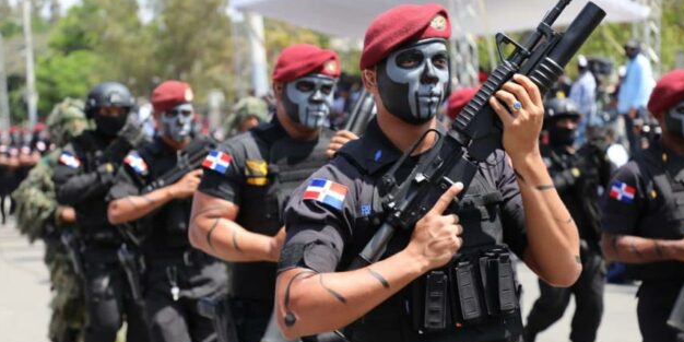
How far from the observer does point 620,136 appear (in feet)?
50.6

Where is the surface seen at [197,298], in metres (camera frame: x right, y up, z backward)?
(-0.78, -0.69, -6.61)

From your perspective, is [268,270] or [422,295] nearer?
[422,295]

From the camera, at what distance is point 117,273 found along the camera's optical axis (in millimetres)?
7675

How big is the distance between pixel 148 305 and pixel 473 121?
374 cm

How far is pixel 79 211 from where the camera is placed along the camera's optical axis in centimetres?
790

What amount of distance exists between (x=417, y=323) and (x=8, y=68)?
245ft

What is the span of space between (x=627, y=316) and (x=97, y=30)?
1229 inches

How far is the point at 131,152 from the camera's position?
724cm

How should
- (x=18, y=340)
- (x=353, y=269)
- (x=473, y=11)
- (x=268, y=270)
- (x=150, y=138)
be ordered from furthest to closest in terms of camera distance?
(x=473, y=11) > (x=18, y=340) > (x=150, y=138) > (x=268, y=270) > (x=353, y=269)

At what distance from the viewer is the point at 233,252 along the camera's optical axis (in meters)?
5.21

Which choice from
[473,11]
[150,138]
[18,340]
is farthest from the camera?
[473,11]

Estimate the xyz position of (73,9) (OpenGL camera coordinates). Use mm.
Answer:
(-15011, 9051, -68489)

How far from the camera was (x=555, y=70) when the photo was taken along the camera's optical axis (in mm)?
3323

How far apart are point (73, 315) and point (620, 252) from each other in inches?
190

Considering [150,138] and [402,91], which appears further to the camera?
[150,138]

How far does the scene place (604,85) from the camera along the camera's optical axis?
59.3ft

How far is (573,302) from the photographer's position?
12.1 meters

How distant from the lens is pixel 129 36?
38633 mm

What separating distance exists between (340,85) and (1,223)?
11413 millimetres

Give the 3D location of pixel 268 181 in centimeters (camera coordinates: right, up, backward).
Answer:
(-33, -5, -541)

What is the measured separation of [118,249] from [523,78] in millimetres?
4848
